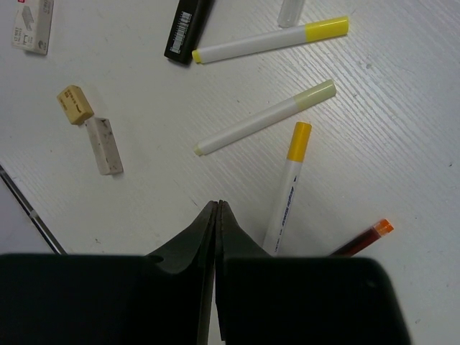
how far left or right do the fingers have to go to be in line with the yellow eraser @ [74, 103]
A: right: 14.6 cm
B: left: 14.6 cm
Answer: B
Test item: indicate whether the grey eraser @ [99, 129] is located left or right of the gripper.
A: right
B: left
Answer: B
How far past the fingertips, in the pointing direction, is the grey eraser @ [99, 129]?
A: 22.1 cm
B: 11.7 cm
C: 3.3 cm
D: 6.2 cm
Answer: B
